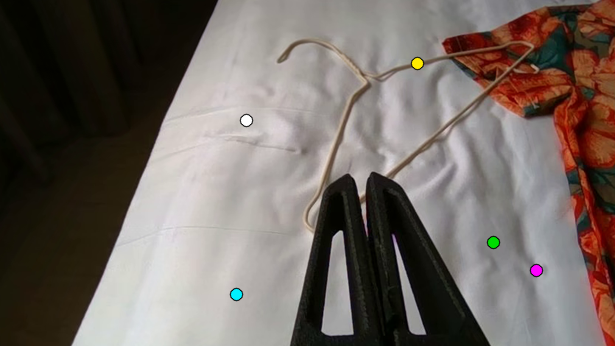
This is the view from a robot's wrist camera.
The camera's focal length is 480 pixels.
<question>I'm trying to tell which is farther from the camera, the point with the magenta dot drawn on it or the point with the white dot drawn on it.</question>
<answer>The point with the white dot drawn on it</answer>
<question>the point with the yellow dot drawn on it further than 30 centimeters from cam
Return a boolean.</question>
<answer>True</answer>
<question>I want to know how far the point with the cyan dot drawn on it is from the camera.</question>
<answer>34.4 centimeters</answer>
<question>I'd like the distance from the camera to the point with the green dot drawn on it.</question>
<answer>40.1 centimeters</answer>
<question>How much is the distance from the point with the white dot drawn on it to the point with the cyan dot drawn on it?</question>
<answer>19.4 centimeters</answer>
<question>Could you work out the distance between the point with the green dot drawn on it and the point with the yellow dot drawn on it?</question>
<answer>26.4 centimeters</answer>
